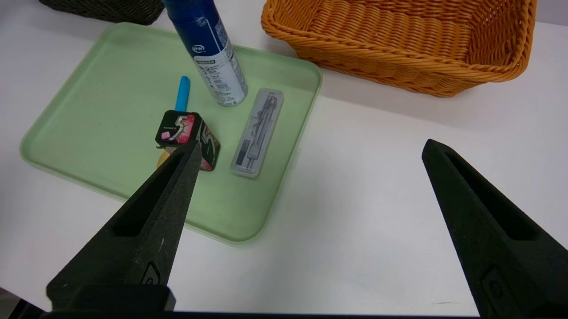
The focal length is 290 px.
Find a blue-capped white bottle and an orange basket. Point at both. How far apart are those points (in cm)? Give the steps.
Blue-capped white bottle: pixel (209, 48), depth: about 30.2 cm
Orange basket: pixel (399, 66), depth: about 32.9 cm
Difference across the image: about 21.1 cm
Depth difference = 32.9 - 30.2 = 2.7 cm
Straight-line distance = sqrt(difference across the image^2 + depth difference^2) = sqrt(21.1^2 + 2.7^2) = 21.3 cm
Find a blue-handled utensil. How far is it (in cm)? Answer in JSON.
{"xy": [181, 93], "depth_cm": 40.9}
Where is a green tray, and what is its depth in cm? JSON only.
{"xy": [101, 115], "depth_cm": 42.3}
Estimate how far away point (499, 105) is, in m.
0.364
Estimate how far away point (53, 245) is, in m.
0.355
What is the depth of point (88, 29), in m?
0.504
